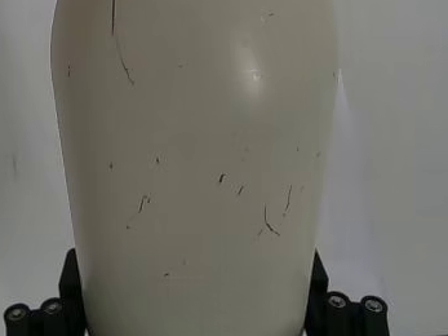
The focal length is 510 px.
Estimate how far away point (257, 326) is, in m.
0.132
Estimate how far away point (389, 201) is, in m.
0.666
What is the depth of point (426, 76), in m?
0.651
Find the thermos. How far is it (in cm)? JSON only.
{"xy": [194, 103], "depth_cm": 10.2}
